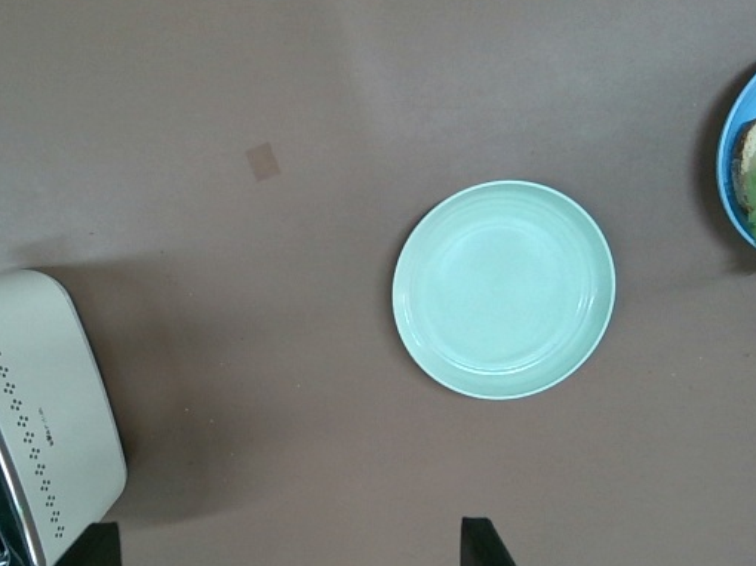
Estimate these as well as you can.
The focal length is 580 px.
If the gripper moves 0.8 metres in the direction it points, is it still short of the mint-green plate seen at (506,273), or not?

no

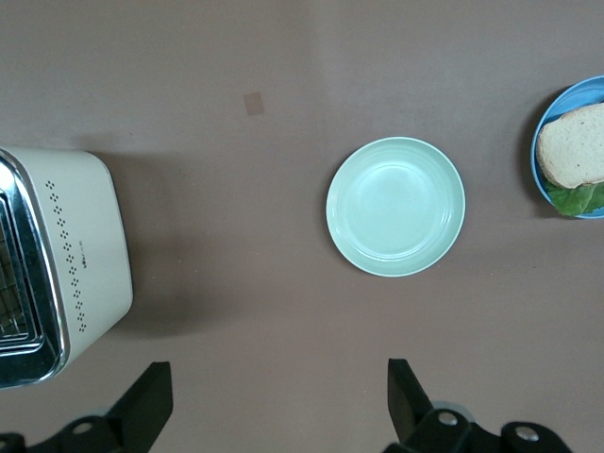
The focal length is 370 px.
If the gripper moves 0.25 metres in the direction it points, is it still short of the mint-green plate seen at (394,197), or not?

yes

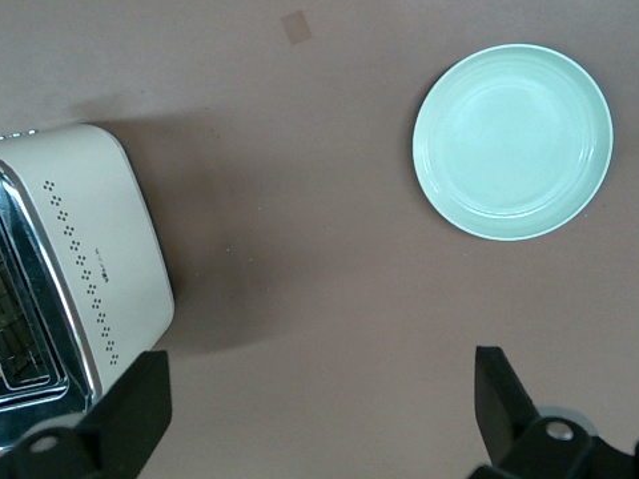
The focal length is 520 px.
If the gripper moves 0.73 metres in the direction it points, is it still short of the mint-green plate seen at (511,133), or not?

no

